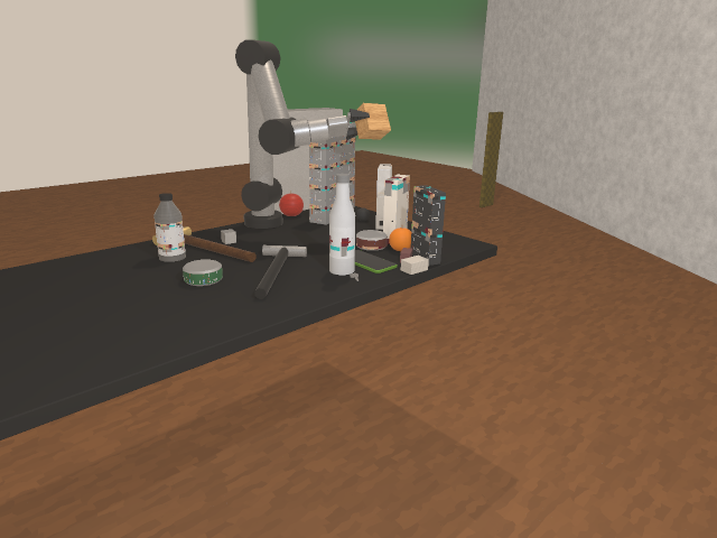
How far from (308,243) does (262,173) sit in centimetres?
26.5

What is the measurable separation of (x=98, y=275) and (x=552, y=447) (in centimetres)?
139.1

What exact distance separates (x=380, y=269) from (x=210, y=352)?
0.486 m

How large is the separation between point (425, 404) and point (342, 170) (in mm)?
851

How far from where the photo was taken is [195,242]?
1406mm

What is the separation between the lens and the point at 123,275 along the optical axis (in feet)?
4.022

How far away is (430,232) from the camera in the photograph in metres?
1.294

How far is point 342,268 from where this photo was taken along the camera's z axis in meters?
1.248

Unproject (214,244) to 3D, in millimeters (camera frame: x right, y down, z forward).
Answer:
(-371, -62, 1372)

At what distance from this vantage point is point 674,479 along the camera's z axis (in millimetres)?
1541

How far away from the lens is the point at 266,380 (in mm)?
1983

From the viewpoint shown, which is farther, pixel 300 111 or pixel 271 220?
pixel 300 111

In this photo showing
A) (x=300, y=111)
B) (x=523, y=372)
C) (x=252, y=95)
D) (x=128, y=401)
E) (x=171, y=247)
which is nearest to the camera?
(x=171, y=247)

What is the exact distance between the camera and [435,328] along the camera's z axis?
2.405 m

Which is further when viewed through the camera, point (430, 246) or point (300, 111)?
point (300, 111)

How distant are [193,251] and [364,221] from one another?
0.556 metres

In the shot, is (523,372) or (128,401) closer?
(128,401)

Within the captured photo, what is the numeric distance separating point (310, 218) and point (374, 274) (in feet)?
1.564

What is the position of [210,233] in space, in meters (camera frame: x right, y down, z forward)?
(-0.429, -0.102, 1.541)

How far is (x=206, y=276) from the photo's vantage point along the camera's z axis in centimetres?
116.6

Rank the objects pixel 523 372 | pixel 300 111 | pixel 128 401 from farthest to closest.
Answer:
pixel 300 111 → pixel 523 372 → pixel 128 401

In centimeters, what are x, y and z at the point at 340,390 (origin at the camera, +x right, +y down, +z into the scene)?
(-6.7, 44.1, 193.1)

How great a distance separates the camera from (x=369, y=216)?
168.9 centimetres
